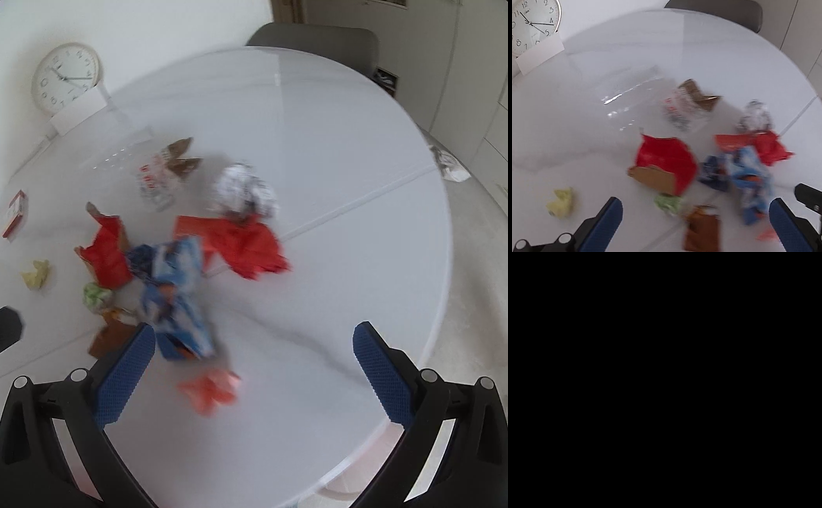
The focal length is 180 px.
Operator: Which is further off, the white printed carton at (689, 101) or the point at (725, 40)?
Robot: It would be the point at (725, 40).
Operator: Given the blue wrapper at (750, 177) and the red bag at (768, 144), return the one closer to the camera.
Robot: I'd say the blue wrapper.
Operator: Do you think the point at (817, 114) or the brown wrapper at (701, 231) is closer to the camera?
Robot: Going with the brown wrapper at (701, 231).
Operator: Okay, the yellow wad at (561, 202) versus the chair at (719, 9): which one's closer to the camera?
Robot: It looks like the yellow wad is nearer.
